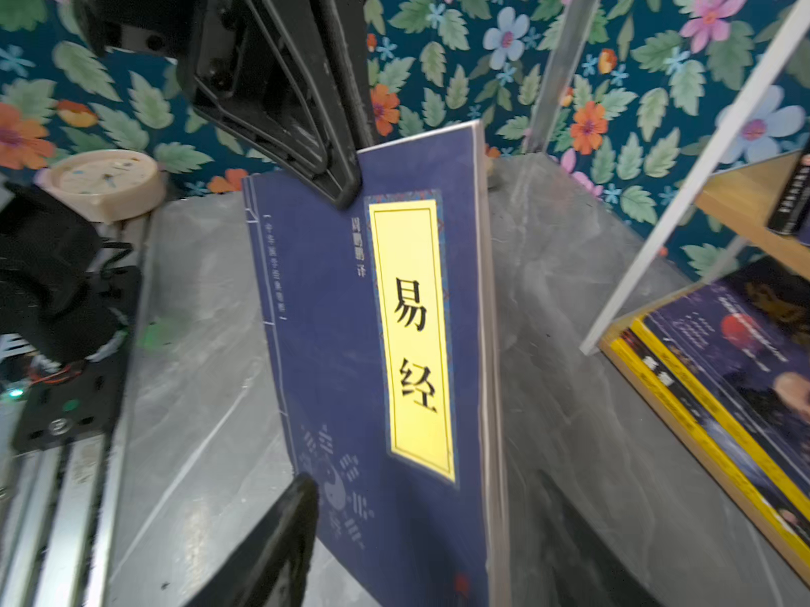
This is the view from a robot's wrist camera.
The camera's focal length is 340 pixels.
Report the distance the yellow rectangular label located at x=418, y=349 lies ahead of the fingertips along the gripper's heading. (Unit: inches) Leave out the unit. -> 1.2
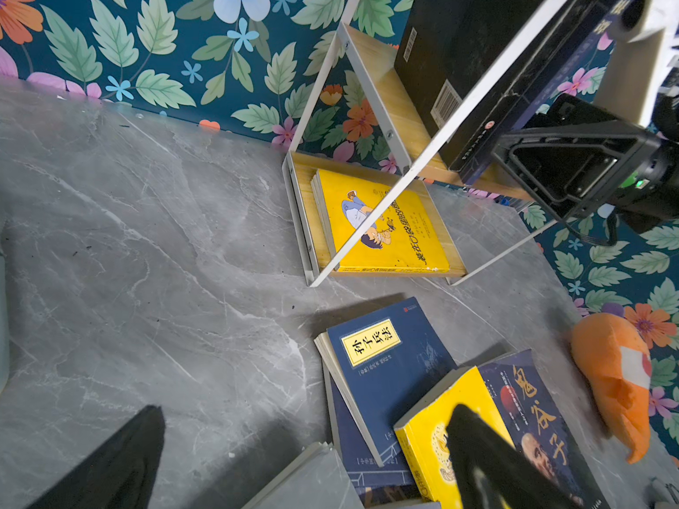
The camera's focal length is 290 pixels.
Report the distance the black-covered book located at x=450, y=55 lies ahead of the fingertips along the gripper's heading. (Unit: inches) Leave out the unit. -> 8.4
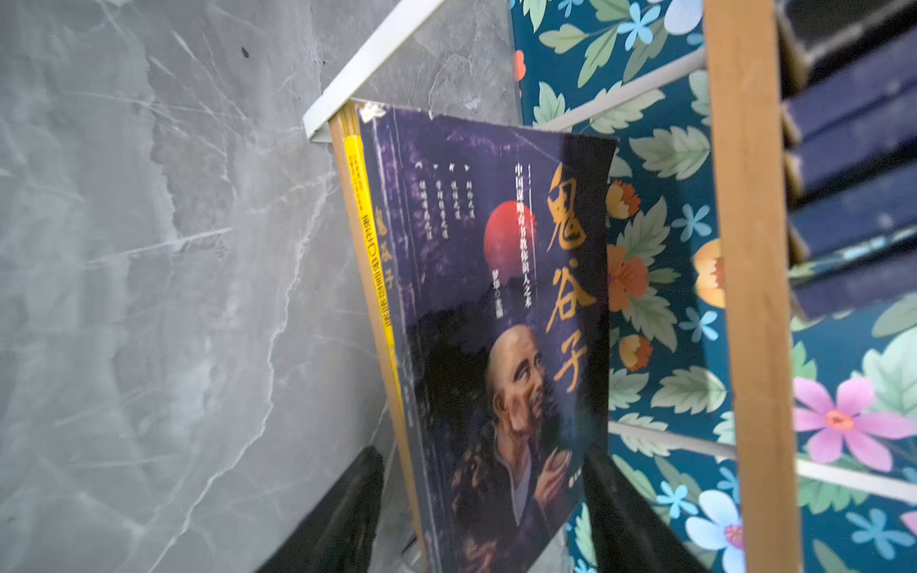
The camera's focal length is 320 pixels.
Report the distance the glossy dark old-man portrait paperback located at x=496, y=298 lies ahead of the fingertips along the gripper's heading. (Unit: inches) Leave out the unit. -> 2.9
